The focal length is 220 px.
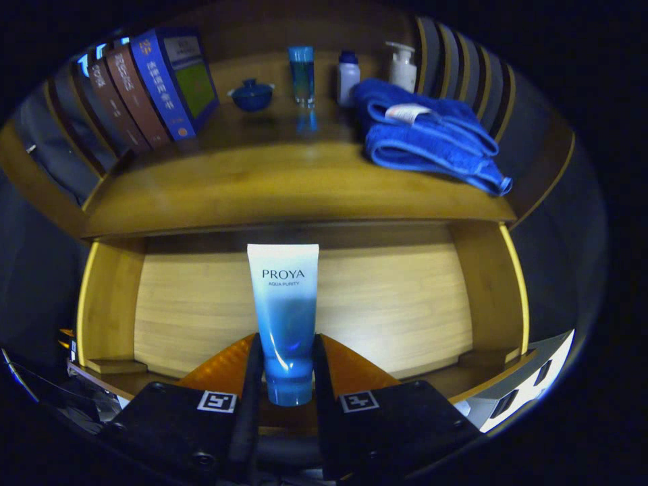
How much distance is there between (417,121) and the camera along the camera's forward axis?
6.63 inches

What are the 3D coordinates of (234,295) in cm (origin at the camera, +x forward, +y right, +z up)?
(25.4, -11.1, -7.6)

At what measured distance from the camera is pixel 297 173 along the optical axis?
20.5cm

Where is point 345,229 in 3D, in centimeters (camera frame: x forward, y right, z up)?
(31.0, 3.1, 2.2)

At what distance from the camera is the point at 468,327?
253 mm

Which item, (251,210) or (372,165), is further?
(372,165)

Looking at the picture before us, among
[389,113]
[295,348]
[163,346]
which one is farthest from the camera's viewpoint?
[163,346]

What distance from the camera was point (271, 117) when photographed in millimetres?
269

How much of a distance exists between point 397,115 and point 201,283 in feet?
1.054

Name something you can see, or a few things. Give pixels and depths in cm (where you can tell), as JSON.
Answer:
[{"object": "pump bottle", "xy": [403, 66]}, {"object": "open wooden drawer", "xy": [110, 304], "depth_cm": 17.0}, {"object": "small blue lidded bowl", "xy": [252, 94], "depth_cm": 23.5}, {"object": "folded blue towel", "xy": [426, 131], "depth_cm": 16.8}, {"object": "white-and-blue cosmetic tube", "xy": [283, 317], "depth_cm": 11.7}, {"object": "white bottle", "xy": [347, 75]}]

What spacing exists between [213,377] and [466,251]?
336mm

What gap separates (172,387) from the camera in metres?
0.050

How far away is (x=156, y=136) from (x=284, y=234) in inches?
10.60

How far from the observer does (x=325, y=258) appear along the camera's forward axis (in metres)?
0.286

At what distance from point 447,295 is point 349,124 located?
30.1cm

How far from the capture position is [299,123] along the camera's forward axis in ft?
0.848

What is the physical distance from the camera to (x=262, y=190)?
0.631 ft
